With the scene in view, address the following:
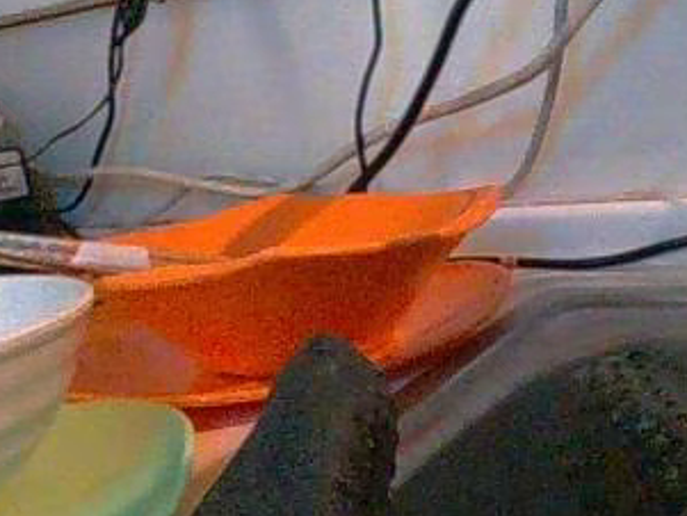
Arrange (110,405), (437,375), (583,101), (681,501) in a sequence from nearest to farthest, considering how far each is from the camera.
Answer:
(681,501), (110,405), (437,375), (583,101)

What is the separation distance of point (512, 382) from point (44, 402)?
0.20 m

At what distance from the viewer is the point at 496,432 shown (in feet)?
1.14

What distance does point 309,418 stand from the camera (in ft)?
0.27

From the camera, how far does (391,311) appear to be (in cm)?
37.4

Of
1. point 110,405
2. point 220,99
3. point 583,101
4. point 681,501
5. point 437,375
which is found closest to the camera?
point 681,501

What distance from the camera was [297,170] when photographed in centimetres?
60.9

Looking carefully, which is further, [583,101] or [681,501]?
[583,101]

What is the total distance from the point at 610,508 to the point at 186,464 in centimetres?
20.7

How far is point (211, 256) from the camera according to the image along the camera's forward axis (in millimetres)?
477

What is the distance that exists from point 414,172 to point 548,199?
86 millimetres

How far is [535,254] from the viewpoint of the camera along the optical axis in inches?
20.83

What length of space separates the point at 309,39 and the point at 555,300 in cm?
23.9

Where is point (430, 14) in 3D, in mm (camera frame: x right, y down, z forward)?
(50, -138, 530)

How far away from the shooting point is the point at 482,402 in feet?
1.15

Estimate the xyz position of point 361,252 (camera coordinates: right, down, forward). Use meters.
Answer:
(0.007, -0.002, 0.335)

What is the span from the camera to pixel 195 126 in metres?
0.65

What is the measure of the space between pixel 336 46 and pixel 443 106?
0.09 meters

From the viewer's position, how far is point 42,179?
0.73m

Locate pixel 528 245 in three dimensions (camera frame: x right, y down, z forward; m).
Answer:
(0.108, -0.007, 0.531)

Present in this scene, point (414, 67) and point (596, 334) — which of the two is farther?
point (414, 67)

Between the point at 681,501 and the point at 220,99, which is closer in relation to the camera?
the point at 681,501
